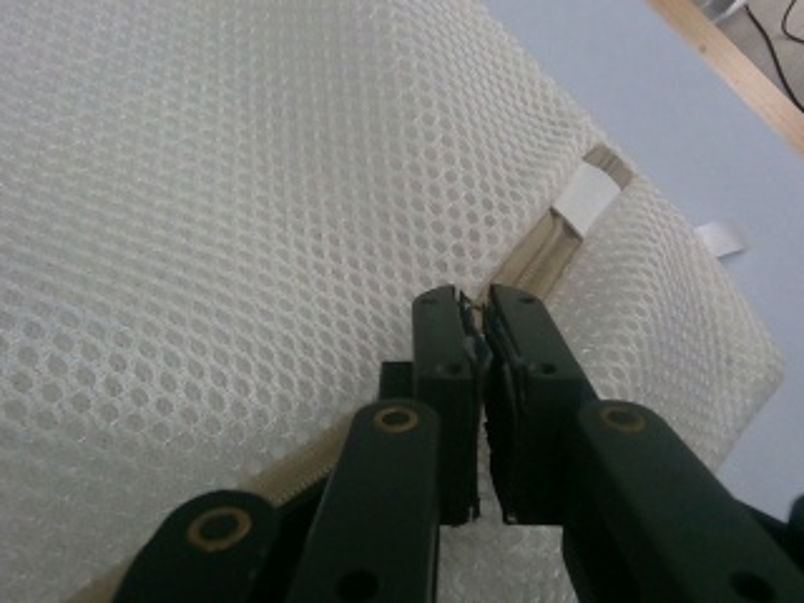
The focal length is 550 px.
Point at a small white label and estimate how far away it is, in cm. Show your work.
Pixel: (586, 197)
Endpoints: (568, 184), (601, 211)
Size in the image = sqrt((601 - 568)^2 + (211 - 184)^2) = 43 px
Actual size: about 1.2 cm
Depth = focal length * actual size / size in the image = 550 * 1.2 / 43 = 15.3 cm
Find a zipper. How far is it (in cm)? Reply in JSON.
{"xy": [546, 252], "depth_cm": 13.3}
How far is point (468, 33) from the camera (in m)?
0.15
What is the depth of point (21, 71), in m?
0.11
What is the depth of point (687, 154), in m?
0.18
